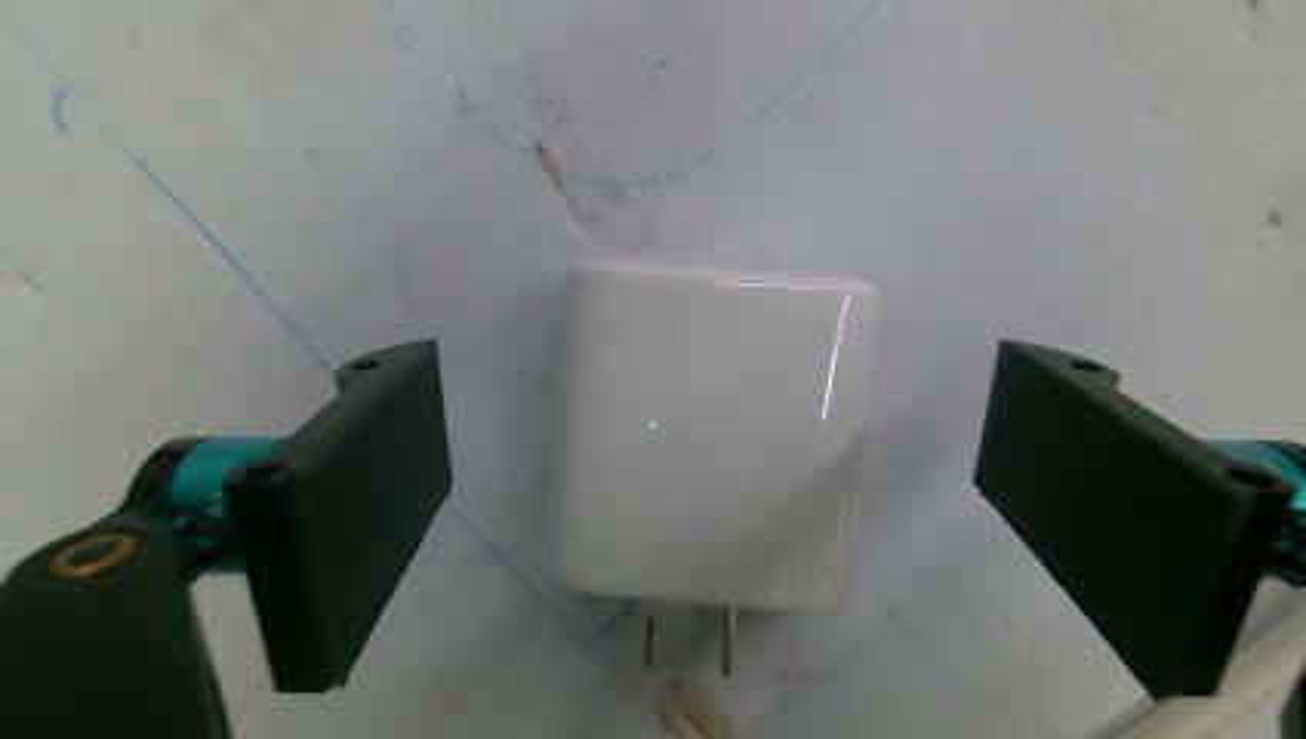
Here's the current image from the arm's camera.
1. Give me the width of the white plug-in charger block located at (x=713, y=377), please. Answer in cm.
4.4 cm.
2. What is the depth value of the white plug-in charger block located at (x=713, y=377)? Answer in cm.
9.6 cm.
